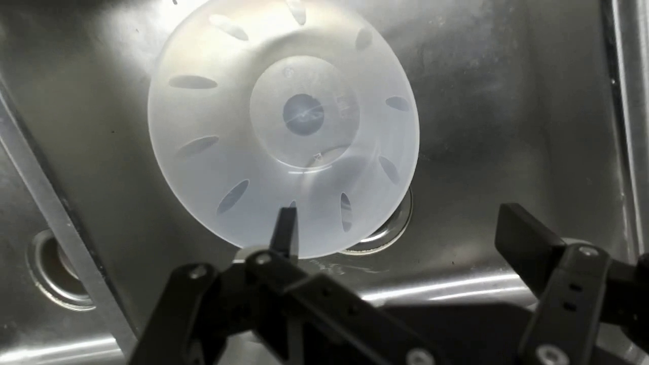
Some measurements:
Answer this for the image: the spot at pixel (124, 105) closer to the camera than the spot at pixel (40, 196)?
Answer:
No.
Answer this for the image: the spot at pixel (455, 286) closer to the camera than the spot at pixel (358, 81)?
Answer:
No.
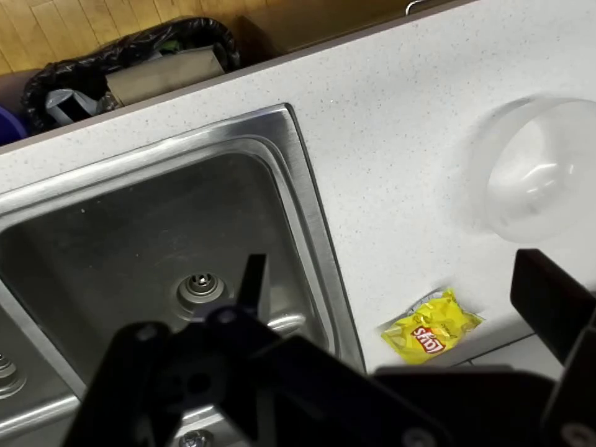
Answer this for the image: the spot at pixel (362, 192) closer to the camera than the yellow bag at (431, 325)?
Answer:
Yes.
